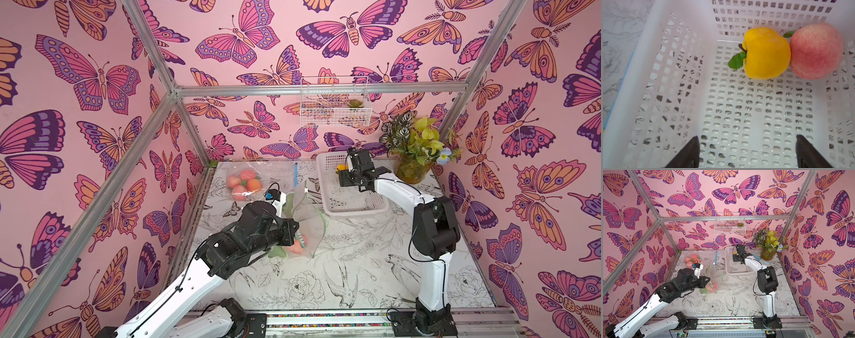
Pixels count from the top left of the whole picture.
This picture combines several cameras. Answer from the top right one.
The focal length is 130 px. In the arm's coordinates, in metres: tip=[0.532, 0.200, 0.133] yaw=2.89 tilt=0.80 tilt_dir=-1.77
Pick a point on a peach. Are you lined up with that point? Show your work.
Peach: at (815, 50)
Where the gripper would land, going straight down: (751, 131)
Gap right in the image ≈ 0.078 m
Gap up in the image ≈ 0.089 m
Image right, in the arm's axes = (cos(yaw), sin(yaw)) = (cos(2.89), sin(2.89)) = (-0.969, 0.249)
Image up, in the arm's axes = (-sin(yaw), cos(yaw)) = (-0.249, -0.969)
Move = gap right * image right + gap up * image up = 0.078 * (-0.969, 0.249) + 0.089 * (-0.249, -0.969) = (-0.098, -0.067) m
Target = tip + move = (0.532, 0.200) + (-0.098, -0.067) = (0.434, 0.133) m
Distance to move = sqrt((-0.098)^2 + (-0.067)^2) = 0.119 m
Lined up (within 0.02 m)? 0.119 >= 0.02, so no
